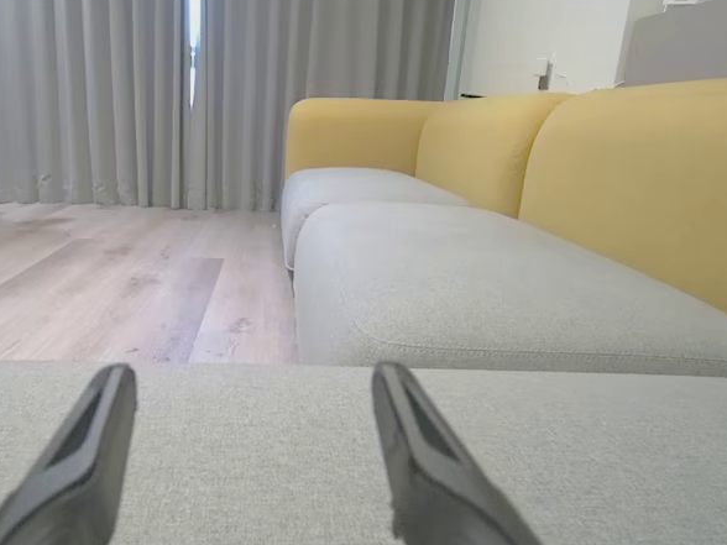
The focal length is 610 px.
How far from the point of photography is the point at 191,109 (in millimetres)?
3547

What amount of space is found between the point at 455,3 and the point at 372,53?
0.514 metres

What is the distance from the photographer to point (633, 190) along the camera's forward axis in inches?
49.24

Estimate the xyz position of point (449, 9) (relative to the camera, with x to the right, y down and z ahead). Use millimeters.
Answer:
(456, -1463, 3658)

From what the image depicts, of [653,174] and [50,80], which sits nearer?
[653,174]

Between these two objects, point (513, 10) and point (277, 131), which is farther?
point (277, 131)

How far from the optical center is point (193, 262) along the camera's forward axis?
231.0cm

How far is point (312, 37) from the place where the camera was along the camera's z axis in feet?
11.708

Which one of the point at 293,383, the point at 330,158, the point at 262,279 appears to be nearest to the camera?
the point at 293,383

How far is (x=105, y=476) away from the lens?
0.075 meters

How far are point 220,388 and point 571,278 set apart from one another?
2.058 ft

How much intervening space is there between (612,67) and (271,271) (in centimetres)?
125.4

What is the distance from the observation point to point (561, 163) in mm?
1558

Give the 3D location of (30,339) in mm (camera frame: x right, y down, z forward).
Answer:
(-836, 163, 1399)

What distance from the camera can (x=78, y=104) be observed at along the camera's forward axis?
11.287ft

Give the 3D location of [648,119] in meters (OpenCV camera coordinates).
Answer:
(0.517, -0.279, 1.253)

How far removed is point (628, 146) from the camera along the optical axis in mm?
1294

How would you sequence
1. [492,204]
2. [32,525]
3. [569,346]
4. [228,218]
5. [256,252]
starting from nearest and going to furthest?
[32,525] < [569,346] < [492,204] < [256,252] < [228,218]

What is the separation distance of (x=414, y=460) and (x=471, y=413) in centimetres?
35.2

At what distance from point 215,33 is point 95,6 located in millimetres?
699

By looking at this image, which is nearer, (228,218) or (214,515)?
(214,515)

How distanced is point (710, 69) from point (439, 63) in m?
2.297

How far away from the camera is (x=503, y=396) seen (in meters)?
0.462
